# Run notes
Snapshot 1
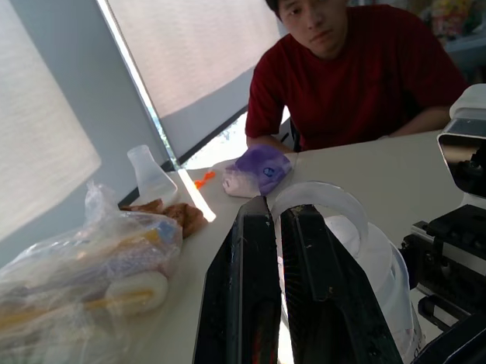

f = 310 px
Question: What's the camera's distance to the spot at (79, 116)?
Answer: 0.861 m

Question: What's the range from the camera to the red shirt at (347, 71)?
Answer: 0.817 m

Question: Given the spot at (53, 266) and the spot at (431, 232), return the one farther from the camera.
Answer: The spot at (53, 266)

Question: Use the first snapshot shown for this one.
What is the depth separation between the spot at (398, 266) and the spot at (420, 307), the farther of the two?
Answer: 0.043 m

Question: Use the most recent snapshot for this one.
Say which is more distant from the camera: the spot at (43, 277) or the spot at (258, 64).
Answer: The spot at (258, 64)

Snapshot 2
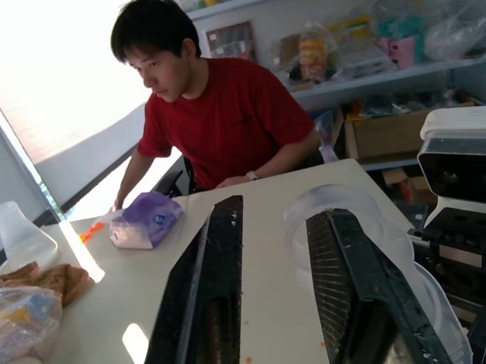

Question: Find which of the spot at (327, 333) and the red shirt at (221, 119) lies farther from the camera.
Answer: The red shirt at (221, 119)

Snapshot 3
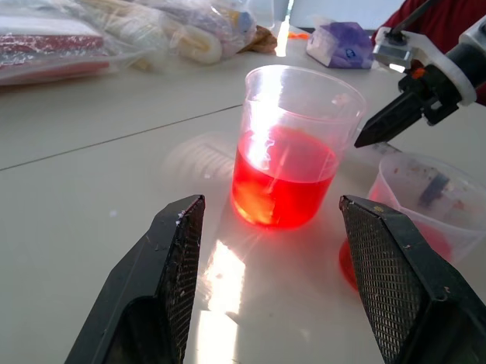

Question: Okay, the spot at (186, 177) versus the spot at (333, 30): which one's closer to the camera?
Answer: The spot at (186, 177)

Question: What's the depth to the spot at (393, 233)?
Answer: 0.071 m

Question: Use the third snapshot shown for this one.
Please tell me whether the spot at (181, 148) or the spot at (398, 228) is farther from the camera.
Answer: The spot at (181, 148)

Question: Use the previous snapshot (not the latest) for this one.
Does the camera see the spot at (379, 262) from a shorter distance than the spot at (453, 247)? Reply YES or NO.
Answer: YES

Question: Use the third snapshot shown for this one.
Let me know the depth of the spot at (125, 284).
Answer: 0.061 m

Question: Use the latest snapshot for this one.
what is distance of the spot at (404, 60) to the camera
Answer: 0.289 m

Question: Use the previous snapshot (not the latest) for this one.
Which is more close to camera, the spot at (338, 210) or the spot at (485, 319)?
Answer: The spot at (338, 210)

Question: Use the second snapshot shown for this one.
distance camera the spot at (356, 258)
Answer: 0.069 m

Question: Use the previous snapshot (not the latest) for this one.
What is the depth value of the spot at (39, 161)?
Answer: 1.039 m

